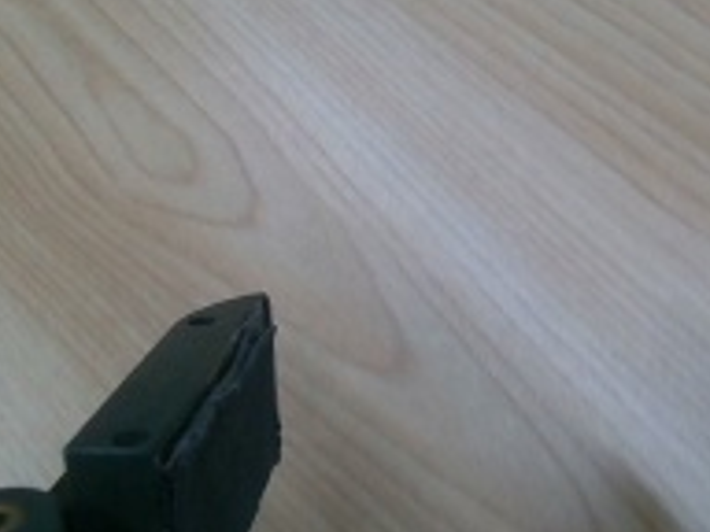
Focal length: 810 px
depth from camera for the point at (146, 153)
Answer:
14.7 cm
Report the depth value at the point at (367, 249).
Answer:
13.8 cm
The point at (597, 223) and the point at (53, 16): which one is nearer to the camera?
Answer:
the point at (597, 223)
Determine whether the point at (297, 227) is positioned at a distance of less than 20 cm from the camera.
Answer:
yes
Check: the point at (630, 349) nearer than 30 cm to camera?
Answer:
yes
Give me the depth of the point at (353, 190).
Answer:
14.3 cm
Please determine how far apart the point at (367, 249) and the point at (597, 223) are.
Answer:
4.1 cm
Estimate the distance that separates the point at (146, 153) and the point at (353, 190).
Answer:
3.7 cm
